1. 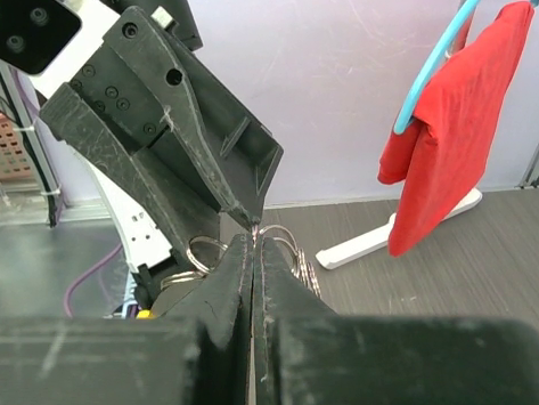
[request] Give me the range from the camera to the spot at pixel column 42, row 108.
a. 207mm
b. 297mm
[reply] a. 207mm
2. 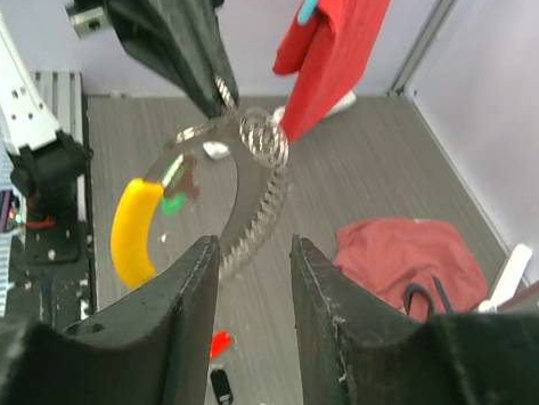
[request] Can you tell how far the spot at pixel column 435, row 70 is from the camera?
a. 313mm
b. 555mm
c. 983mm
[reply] c. 983mm
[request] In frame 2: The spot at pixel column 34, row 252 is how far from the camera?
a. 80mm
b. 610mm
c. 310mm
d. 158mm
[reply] b. 610mm
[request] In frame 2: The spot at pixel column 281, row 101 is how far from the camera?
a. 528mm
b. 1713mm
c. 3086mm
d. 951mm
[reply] d. 951mm
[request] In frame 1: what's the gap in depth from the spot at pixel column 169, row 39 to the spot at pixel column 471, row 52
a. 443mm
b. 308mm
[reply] b. 308mm
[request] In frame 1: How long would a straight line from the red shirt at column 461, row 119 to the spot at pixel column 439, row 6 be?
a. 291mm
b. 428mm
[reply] a. 291mm
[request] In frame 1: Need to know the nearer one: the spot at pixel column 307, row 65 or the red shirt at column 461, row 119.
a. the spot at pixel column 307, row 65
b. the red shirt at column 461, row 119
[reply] b. the red shirt at column 461, row 119
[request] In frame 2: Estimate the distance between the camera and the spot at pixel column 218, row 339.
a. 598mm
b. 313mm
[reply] a. 598mm
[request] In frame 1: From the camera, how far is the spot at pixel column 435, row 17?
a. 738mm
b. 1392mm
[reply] a. 738mm
